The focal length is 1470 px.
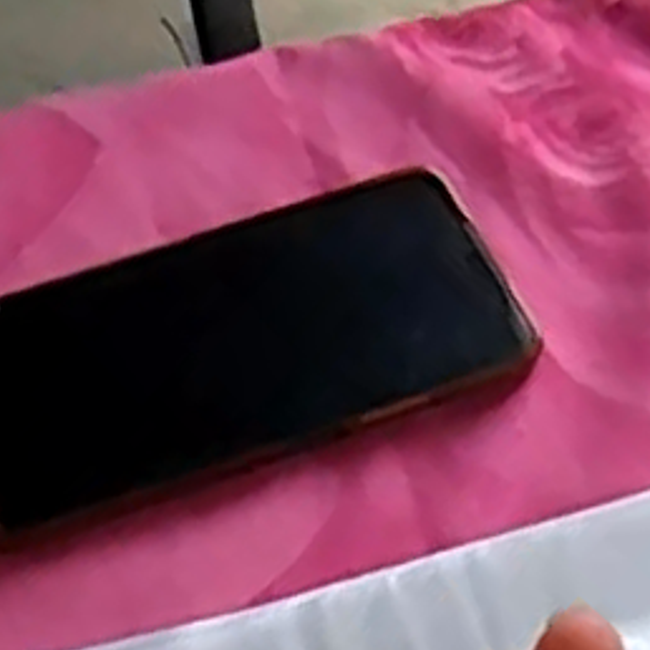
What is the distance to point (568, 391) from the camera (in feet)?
1.335

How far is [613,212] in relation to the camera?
44.8 centimetres

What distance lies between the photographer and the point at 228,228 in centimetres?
43.4

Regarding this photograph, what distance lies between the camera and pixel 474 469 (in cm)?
39.6

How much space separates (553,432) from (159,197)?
0.448 feet

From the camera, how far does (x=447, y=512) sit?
1.283ft

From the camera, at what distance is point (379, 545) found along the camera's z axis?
38.6 centimetres

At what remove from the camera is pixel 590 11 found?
49.8 centimetres

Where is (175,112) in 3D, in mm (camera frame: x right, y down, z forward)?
(-47, -66, 462)

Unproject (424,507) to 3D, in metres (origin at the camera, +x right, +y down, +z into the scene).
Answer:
(0.027, 0.049, 0.391)

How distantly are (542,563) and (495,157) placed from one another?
0.140m

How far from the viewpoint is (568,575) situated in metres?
0.371

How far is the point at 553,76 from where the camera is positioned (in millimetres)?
481

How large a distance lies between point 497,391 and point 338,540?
0.062 metres

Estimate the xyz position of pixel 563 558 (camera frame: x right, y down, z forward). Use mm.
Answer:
(61, 60, 374)
